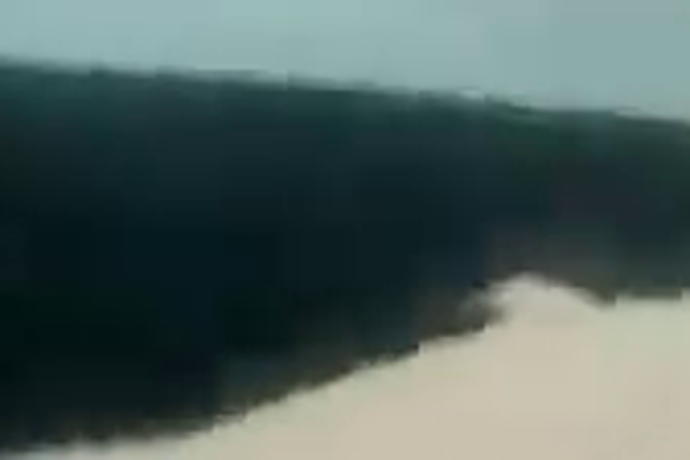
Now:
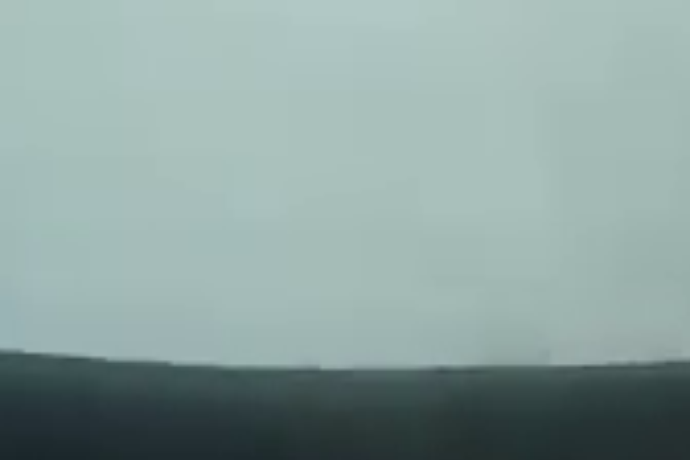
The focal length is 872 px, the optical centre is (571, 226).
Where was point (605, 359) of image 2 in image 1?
[483, 90]
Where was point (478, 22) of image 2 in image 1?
out of view
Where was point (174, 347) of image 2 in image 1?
out of view
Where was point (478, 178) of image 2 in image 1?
out of view
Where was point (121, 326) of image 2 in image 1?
out of view
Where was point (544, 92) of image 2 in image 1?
out of view
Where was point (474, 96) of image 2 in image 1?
out of view
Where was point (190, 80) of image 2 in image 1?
out of view
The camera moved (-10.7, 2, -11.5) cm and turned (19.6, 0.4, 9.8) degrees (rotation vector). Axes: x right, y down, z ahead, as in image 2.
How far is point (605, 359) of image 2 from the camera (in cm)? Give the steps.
In image 1: (483, 90)
Lens distortion: small
With the camera's turn undone = (483, 90) rotated by (-19.6, -0.4, -9.8) degrees = (480, 408)
Disparity in x = 480 - 605 = -125 px
Pixels from centre = 480 - 571 = -91 px
Depth = (focal length × move right - pixels from centre × move ahead) / disparity = (872 × (-10.7) - (-91) × (-11.5)) / (-125) = (-9330.4 - 1046.5) / (-125) = -10376.9 / (-125) = 83.0 cm
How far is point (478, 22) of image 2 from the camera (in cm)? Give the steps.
In image 1: out of view, so can't triangulate
Estimated depth ≈ 71.0 cm
